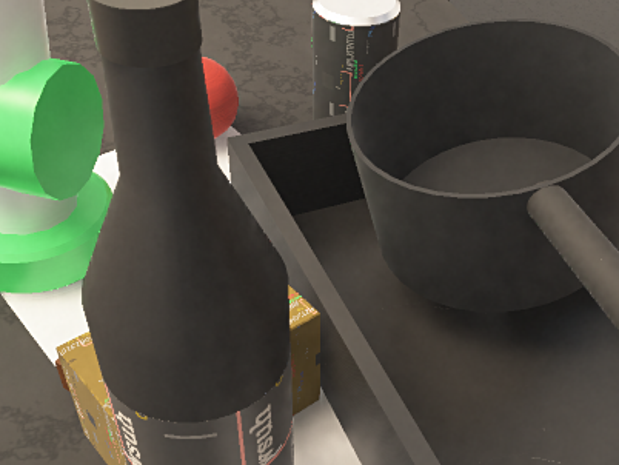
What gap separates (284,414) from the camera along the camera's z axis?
0.349 metres

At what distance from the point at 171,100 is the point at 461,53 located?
34.9 centimetres

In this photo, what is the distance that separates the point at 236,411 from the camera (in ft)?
1.043

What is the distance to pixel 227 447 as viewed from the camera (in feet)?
1.080

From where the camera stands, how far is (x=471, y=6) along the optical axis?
7.975ft

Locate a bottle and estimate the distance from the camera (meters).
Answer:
(187, 304), 0.286 meters

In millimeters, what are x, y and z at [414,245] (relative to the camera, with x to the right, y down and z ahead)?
(61, 7, 485)

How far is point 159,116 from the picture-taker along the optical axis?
0.256 m

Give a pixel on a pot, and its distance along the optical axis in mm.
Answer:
(511, 137), 603 mm

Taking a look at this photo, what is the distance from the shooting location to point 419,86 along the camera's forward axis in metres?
0.569

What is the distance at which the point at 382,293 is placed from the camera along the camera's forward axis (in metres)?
0.575

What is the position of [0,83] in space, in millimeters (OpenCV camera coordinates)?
(-175, -84, 511)

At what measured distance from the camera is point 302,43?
2.762 ft
